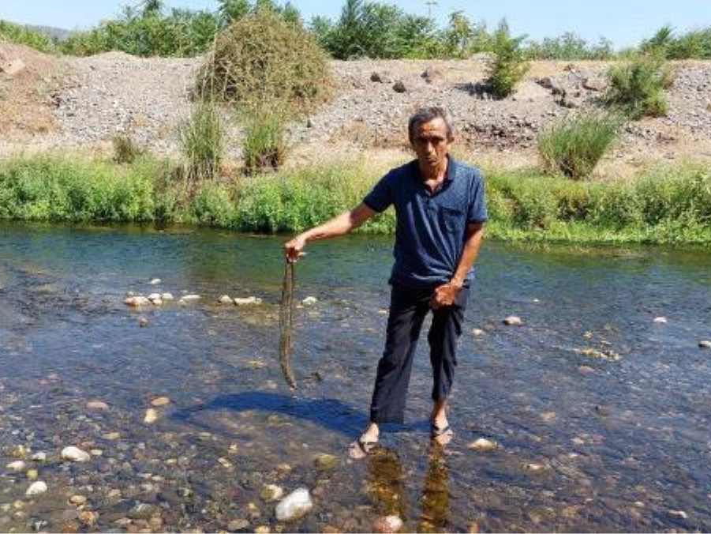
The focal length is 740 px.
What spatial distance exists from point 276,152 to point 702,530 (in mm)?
13180

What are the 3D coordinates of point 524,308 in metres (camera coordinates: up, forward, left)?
(-0.54, 9.76, -2.19)

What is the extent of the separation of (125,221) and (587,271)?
360 inches

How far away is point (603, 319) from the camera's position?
9.43 metres

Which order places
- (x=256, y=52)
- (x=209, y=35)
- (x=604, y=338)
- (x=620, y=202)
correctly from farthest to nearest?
(x=209, y=35) > (x=256, y=52) > (x=620, y=202) > (x=604, y=338)

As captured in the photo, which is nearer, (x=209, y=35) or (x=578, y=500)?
(x=578, y=500)

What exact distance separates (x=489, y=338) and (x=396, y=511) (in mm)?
3984

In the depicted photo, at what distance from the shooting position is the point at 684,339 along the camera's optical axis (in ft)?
28.4

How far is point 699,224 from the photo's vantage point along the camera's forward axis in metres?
14.7

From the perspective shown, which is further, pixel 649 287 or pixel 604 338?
pixel 649 287

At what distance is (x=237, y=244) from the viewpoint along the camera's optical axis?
44.6ft

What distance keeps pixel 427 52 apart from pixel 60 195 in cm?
2024

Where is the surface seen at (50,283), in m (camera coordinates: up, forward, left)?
(-0.23, 10.38, 4.33)

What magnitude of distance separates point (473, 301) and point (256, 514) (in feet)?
19.7

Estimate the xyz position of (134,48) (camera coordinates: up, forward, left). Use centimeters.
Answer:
(988, 3324, 1000)

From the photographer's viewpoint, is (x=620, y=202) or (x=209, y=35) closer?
(x=620, y=202)

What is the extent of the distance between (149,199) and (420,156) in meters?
11.3

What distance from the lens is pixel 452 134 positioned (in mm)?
4862

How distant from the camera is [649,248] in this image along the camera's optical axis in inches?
554

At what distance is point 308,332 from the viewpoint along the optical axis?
8391mm

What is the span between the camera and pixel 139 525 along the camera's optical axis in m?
4.35

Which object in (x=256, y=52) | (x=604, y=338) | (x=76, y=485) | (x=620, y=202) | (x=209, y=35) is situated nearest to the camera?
(x=76, y=485)

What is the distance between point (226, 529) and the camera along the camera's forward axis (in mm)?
4372
